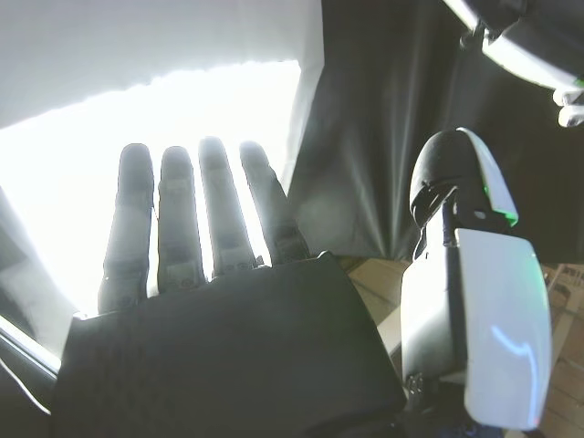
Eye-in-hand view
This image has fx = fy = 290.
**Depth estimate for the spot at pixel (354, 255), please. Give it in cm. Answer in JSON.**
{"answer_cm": 108}

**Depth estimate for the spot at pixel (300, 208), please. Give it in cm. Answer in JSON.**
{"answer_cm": 99}

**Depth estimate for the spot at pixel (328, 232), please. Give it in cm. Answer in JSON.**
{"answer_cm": 103}

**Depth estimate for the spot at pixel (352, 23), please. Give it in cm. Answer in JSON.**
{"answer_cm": 61}

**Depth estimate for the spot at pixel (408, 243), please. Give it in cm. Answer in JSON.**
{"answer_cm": 98}

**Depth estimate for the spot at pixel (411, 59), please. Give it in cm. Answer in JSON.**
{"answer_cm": 66}

